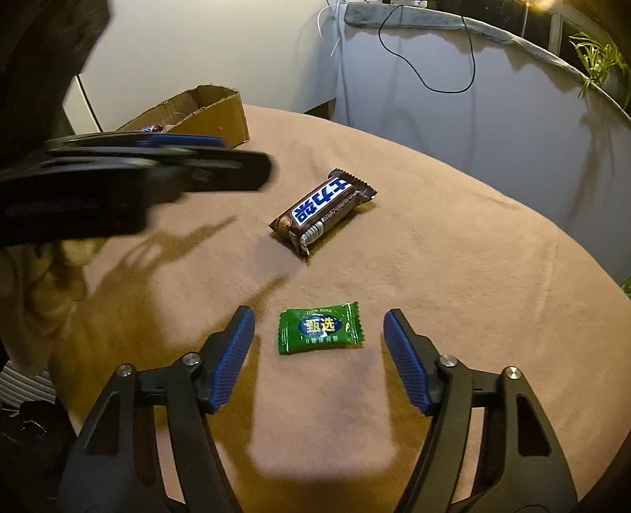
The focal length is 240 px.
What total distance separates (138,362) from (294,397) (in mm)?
108

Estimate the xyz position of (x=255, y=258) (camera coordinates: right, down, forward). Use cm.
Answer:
(-4.2, 0.6, 16.2)

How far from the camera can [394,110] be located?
1.885 ft

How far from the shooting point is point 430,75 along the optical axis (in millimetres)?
431

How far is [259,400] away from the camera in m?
0.108

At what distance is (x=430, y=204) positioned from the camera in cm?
18.1

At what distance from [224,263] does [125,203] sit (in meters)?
0.114

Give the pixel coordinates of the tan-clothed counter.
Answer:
[453, 276]

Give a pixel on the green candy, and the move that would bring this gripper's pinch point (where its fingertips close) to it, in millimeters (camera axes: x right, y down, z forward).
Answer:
(320, 328), offset (1, 6, -3)

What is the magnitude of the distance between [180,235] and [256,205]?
0.232ft

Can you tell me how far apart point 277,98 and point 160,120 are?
308mm

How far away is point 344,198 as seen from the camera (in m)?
0.163

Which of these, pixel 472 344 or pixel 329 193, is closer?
pixel 472 344

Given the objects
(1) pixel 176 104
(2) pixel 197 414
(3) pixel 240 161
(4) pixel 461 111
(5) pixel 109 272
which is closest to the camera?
(2) pixel 197 414

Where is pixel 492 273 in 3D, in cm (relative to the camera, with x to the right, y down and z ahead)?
(12.4, 1.7, 13.9)

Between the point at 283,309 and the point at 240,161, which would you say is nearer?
the point at 240,161

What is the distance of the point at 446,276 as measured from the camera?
0.143 meters

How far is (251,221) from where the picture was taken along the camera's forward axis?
18.2cm

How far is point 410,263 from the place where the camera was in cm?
15.1
